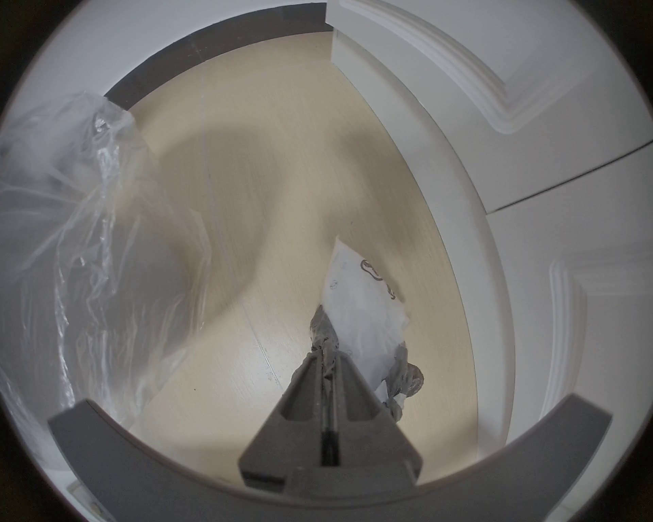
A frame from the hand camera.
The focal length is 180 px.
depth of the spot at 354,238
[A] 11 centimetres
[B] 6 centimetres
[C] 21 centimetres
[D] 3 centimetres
[C] 21 centimetres
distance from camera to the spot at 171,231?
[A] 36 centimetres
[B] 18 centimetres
[B] 18 centimetres
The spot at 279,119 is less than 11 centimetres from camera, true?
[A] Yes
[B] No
[B] No
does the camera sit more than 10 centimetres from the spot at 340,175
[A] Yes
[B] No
[A] Yes
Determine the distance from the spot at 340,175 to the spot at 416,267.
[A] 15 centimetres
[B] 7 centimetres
[A] 15 centimetres
